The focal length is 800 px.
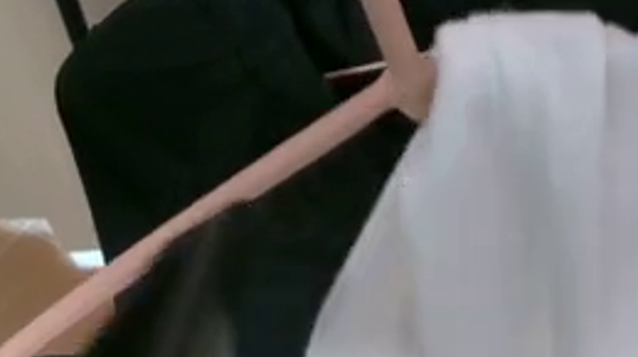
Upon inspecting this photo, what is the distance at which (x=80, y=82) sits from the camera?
20.45 inches

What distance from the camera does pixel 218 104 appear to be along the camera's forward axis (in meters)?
0.514

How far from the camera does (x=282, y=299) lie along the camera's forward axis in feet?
1.994

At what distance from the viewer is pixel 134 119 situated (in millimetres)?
521

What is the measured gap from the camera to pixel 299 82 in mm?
500

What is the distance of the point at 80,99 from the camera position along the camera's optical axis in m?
0.521

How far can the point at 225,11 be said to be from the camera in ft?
1.608

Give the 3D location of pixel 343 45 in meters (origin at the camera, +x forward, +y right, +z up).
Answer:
(0.540, 0.018, 0.085)

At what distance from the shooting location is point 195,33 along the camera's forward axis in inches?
19.65

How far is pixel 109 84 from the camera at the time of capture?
51.6 centimetres

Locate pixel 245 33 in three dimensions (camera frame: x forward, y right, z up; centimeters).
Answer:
(49.4, -4.1, 8.4)
